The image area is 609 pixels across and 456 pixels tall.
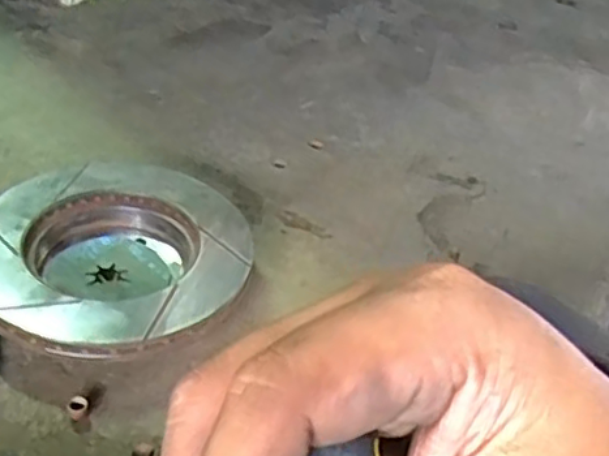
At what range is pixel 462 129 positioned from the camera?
3.433 ft

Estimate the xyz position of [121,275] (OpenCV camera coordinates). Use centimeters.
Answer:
(-17.4, 4.5, 72.4)

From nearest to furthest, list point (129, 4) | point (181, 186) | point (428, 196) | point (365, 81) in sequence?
point (181, 186) → point (428, 196) → point (365, 81) → point (129, 4)

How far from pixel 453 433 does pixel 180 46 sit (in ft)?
3.530

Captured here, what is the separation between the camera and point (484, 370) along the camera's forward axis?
14.1 centimetres

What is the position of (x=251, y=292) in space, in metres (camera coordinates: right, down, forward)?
(-0.052, 0.063, 0.743)

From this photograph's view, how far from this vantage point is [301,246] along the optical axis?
0.809 metres

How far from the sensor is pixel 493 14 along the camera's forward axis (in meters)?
1.385

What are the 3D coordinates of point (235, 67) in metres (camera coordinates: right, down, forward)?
(-0.101, -0.235, 1.117)

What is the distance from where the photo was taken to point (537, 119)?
1.096 m

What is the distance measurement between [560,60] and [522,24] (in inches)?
5.53

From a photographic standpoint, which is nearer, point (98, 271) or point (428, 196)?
point (98, 271)

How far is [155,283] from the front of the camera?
0.719 meters

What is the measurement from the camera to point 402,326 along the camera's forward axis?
0.138 m

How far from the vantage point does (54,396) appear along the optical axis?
2.007ft

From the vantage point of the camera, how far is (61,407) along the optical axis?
23.78 inches

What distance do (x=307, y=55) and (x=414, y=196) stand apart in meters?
0.372

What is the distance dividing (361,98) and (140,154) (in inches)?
13.68

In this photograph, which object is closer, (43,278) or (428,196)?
(43,278)

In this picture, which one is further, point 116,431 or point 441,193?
point 441,193

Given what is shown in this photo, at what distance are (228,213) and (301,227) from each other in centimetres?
9.2

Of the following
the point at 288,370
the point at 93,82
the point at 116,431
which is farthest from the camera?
the point at 93,82

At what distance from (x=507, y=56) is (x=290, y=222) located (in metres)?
0.603
